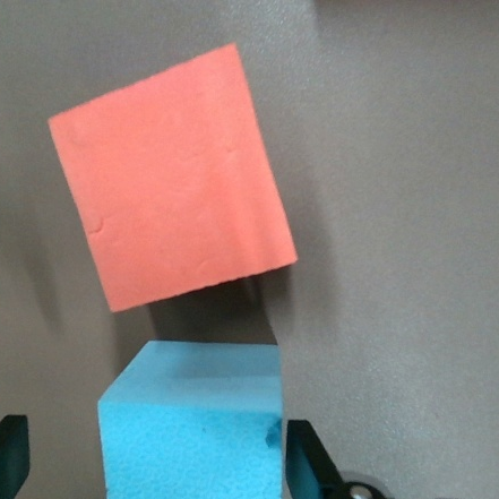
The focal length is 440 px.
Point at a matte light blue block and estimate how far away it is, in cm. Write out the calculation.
Location: (190, 415)
Edges: (102, 442), (280, 442)
Apparent span = 280 − 102 = 178 px
Real span ≈ 5.7 cm
Distance = focal length × real span / apparent span = 440 × 5.7 / 178 = 14.1 cm
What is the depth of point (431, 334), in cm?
17.5
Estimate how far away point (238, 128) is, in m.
0.118
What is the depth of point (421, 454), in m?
0.185
